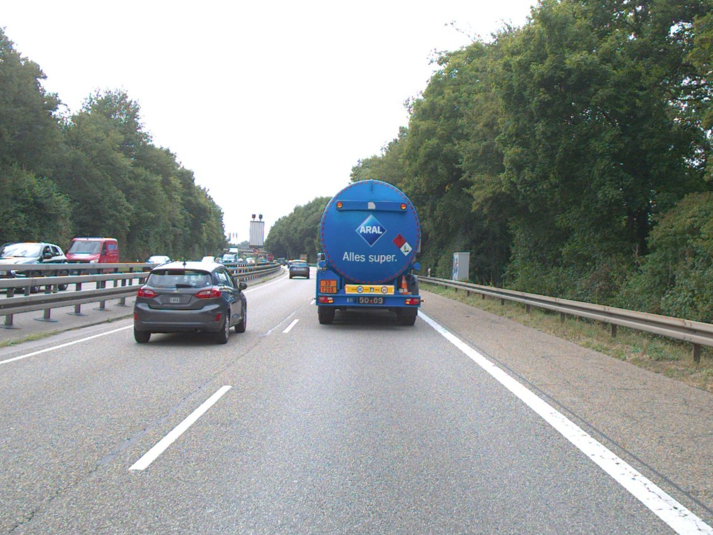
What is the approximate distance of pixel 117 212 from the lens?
7920 cm

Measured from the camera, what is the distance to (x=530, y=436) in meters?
7.22

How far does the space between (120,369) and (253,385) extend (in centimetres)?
238

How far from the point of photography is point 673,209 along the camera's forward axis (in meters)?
21.1

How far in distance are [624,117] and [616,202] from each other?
266 centimetres

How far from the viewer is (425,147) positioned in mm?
46657

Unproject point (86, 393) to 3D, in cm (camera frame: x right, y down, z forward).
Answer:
(-305, 136, 923)

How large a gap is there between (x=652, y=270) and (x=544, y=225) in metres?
11.0

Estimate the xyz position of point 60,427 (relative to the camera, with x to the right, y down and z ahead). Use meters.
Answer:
(-2.71, 1.39, 7.47)

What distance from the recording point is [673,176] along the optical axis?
961 inches

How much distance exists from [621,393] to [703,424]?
1851 millimetres

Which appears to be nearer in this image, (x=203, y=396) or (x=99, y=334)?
(x=203, y=396)

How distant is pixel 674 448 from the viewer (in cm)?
678

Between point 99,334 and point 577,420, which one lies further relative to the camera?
point 99,334

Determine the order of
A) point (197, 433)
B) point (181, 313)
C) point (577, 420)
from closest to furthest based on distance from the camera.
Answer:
point (197, 433) → point (577, 420) → point (181, 313)

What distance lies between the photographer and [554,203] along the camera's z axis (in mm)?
31053

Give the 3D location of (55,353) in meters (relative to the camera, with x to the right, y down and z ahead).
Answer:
(-4.92, 1.33, 13.34)

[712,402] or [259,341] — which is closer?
[712,402]

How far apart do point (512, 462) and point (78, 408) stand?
15.2 ft

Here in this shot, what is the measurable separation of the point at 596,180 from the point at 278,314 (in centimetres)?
1054

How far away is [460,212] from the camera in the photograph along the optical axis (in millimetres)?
49017

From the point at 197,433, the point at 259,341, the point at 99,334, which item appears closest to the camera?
the point at 197,433

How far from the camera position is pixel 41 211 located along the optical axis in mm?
64414
